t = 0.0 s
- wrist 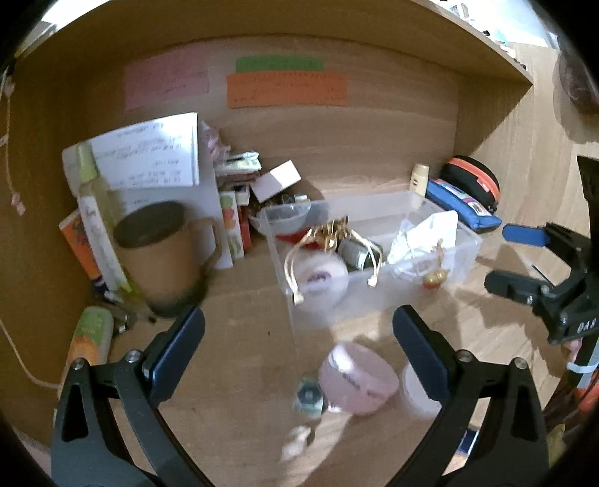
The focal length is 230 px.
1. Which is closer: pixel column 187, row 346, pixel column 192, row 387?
pixel column 187, row 346
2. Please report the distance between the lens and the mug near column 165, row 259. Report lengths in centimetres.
19.9
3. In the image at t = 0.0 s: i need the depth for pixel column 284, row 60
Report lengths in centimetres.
28.8
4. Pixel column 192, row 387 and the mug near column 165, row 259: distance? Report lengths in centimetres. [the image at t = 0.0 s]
12.8
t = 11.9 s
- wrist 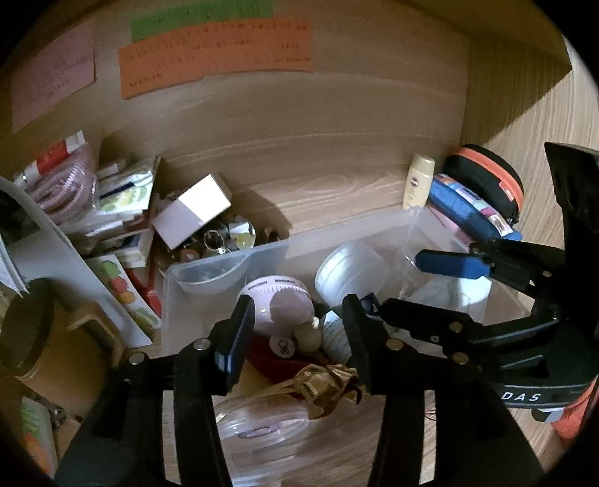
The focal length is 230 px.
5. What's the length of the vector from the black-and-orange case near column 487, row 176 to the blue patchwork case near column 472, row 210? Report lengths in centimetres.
6.8
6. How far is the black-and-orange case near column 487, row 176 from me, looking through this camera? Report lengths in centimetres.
25.4
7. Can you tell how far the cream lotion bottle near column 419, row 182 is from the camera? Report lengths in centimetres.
30.9
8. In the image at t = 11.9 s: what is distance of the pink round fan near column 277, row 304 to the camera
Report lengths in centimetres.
15.6
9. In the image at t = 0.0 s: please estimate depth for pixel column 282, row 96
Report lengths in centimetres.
32.5
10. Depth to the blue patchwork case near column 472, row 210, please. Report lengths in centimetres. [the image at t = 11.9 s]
25.8
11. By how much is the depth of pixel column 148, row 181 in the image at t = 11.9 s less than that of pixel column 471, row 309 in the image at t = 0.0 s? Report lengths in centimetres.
7.8
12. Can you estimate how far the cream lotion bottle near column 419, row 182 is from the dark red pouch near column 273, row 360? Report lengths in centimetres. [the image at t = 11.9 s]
31.9
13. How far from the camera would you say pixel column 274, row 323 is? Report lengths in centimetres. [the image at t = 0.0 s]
24.0
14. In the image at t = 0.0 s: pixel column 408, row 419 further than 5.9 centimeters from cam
Yes.
